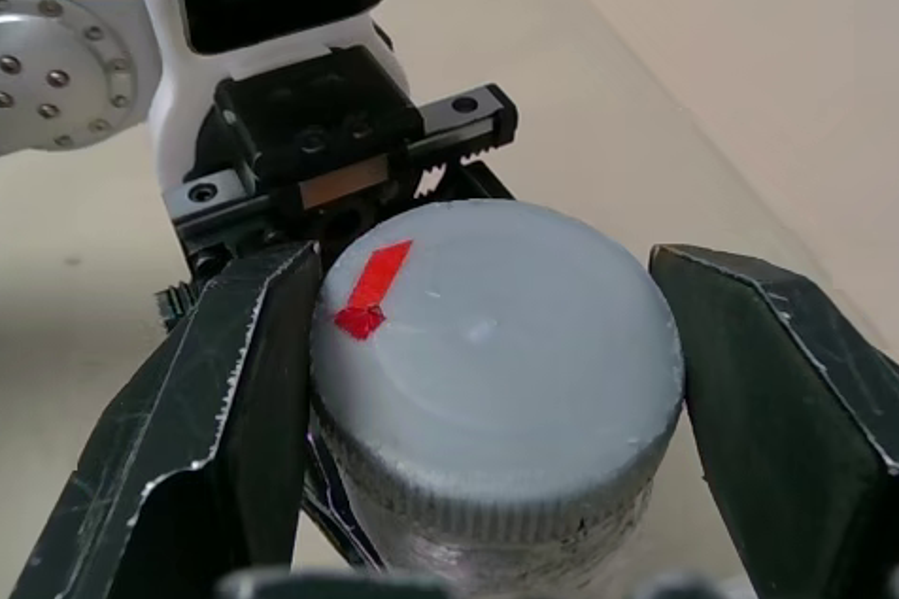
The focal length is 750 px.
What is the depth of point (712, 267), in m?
0.088
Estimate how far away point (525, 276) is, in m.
0.097
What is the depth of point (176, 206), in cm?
14.8
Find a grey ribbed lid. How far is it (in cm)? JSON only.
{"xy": [486, 369], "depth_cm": 8.6}
